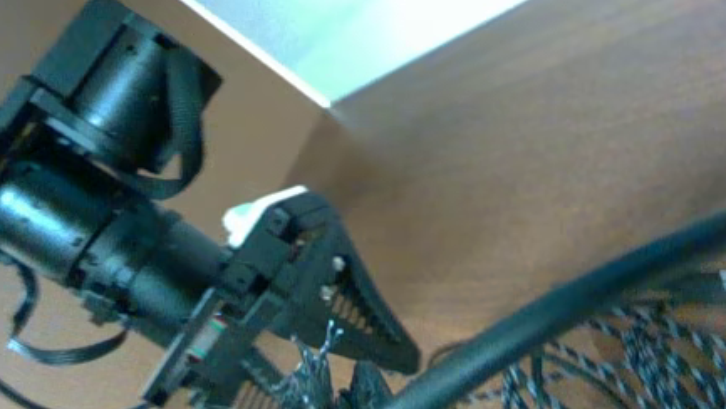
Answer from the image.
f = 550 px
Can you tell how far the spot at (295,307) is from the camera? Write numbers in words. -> nine inches
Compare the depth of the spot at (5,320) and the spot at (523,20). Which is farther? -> the spot at (5,320)
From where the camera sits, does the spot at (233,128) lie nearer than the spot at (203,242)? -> nope
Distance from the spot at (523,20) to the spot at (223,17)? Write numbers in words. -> twenty-three inches
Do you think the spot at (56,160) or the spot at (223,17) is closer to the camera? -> the spot at (56,160)
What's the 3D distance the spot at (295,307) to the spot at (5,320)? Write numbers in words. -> twenty-nine inches
